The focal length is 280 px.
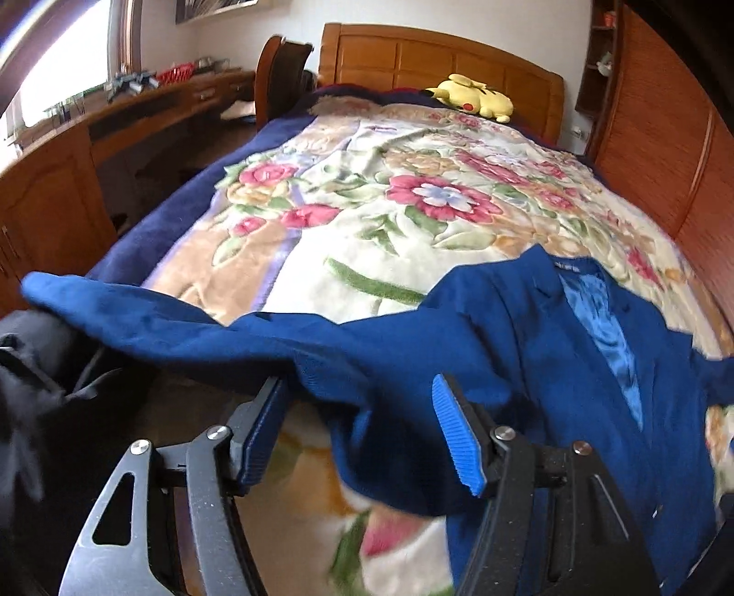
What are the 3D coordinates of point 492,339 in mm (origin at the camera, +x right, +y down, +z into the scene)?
(107, 25, 209)

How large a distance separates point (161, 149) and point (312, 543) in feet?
4.238

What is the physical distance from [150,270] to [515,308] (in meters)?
0.396

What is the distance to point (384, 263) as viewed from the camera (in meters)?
0.295

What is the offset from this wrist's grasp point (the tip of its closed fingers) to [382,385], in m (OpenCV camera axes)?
(0.014, 0.009, 0.025)

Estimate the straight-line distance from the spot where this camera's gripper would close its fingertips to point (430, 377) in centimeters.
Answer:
5.4

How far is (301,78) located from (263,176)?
0.904 meters

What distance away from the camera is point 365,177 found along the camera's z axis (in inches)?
17.91

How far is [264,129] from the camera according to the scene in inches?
27.31

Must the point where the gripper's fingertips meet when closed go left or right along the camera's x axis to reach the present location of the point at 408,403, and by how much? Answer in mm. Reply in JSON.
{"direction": "right", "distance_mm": 27}

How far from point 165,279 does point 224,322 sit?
0.105 metres

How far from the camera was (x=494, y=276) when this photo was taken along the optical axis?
0.267 m

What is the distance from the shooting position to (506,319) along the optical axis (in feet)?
0.731

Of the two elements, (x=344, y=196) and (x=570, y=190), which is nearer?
(x=344, y=196)

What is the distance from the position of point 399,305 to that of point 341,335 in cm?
8.6

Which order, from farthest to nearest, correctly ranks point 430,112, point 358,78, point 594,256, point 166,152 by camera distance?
point 358,78 > point 430,112 > point 166,152 > point 594,256

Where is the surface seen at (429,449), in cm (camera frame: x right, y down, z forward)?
(3.7, 7.5, 13.4)

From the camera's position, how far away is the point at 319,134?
2.217 ft

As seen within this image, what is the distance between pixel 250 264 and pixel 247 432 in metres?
0.240

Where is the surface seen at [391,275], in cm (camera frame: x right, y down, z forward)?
(3.2, -3.3, 28.2)

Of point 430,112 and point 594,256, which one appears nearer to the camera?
point 594,256

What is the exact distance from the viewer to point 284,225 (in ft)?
1.101

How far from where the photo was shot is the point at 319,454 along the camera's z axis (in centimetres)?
16.2

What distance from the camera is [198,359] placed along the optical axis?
0.368 ft

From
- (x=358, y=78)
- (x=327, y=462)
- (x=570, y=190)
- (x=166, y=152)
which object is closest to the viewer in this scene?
(x=327, y=462)

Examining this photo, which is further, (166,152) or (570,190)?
(166,152)

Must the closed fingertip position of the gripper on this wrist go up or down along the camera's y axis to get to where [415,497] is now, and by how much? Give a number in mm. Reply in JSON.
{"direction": "down", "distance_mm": 69}
